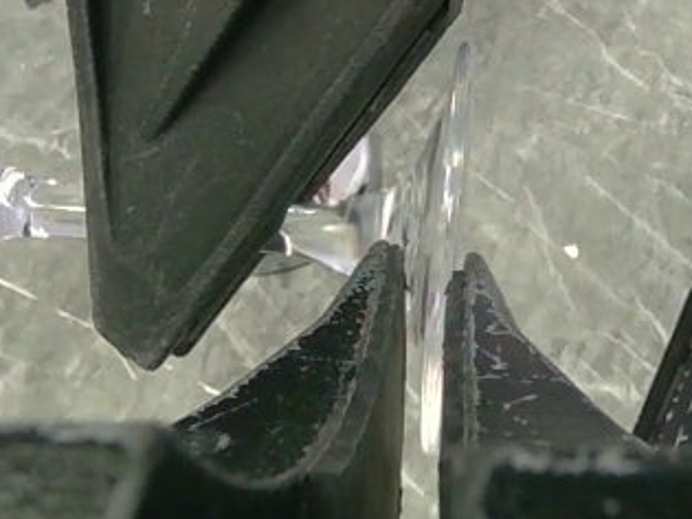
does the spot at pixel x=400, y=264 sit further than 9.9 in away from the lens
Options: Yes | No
No
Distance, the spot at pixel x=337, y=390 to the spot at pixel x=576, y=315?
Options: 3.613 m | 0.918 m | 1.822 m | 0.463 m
0.463 m
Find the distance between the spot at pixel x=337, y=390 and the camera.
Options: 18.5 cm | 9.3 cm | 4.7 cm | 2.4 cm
9.3 cm
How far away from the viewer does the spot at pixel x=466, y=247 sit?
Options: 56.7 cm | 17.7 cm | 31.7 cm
56.7 cm
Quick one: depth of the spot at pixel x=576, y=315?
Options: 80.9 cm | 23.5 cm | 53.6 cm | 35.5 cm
53.6 cm
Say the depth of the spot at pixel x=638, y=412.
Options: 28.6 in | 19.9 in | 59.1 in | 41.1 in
19.9 in
